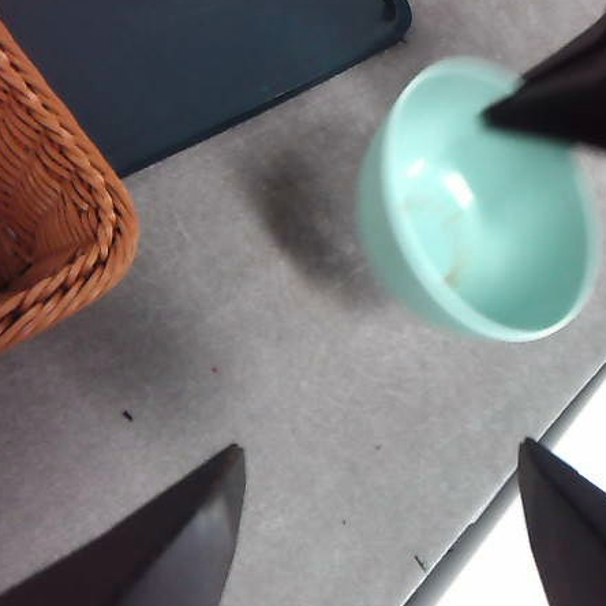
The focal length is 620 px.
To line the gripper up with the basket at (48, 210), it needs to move 13.8 centimetres left.
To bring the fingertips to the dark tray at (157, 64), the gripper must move 12.2 centimetres left, 7.8 centimetres up and 25.2 centimetres forward.
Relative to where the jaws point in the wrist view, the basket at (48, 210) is 2.0 centimetres up.
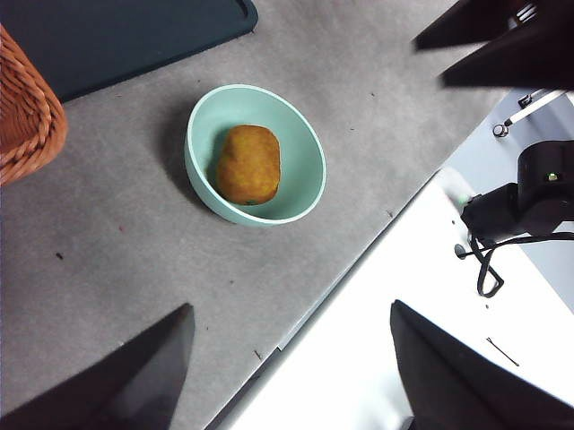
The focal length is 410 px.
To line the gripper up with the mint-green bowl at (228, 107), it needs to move 5.7 centimetres left.
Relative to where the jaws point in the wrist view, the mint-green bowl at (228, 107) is 3.6 centimetres up.
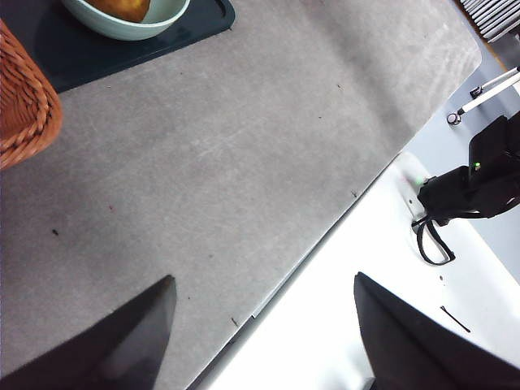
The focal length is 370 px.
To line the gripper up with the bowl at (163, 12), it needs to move 10.1 centimetres left.
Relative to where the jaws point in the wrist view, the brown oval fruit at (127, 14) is 10.7 centimetres up.
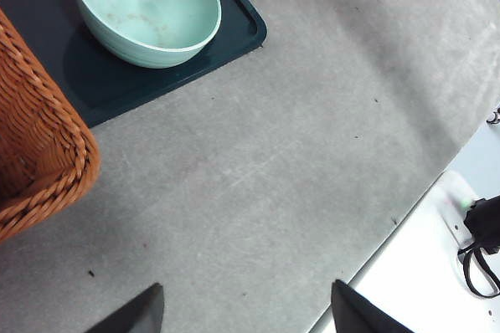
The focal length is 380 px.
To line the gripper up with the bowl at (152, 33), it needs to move 9.3 centimetres left.
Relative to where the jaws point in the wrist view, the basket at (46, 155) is 1.0 centimetres up.
